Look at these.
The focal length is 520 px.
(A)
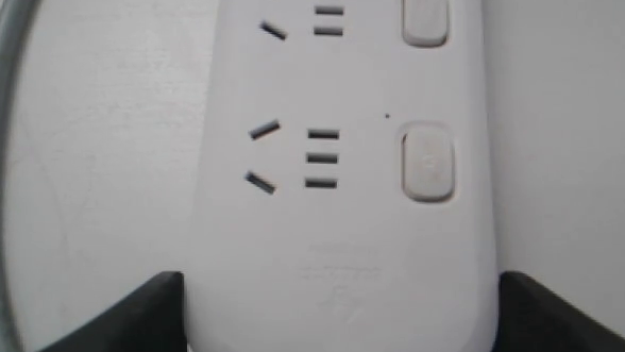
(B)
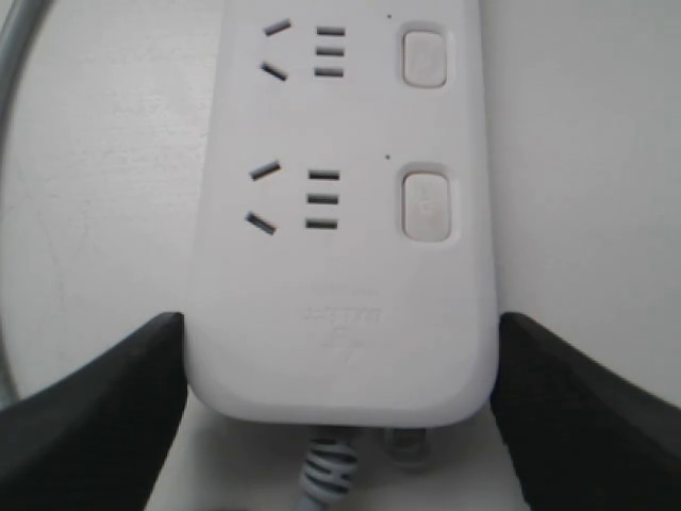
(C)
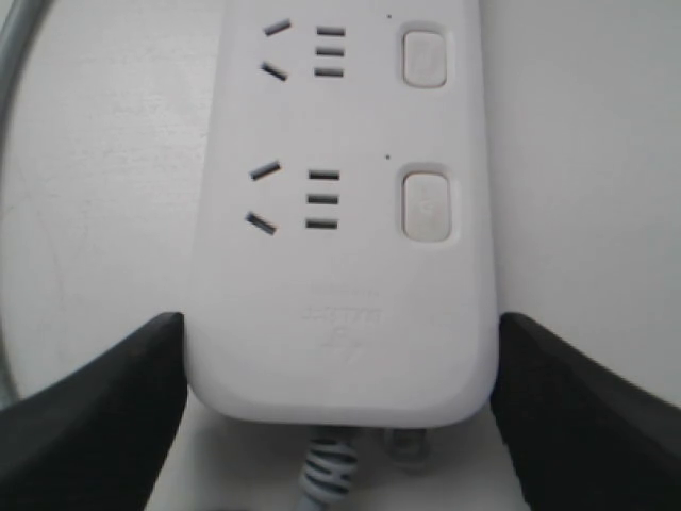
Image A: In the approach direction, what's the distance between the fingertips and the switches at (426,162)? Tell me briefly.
Around 16 millimeters to go.
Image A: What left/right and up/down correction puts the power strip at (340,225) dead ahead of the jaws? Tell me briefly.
Go 1 millimeter left and 24 millimeters up.
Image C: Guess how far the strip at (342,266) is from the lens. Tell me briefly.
Approximately 115 millimeters.
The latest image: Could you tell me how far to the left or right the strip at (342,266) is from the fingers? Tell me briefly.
Around 1 millimeter left.
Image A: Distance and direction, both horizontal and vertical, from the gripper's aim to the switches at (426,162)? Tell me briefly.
You'd go 19 millimeters right and 35 millimeters up.
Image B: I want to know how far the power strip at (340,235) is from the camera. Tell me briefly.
About 117 millimeters.
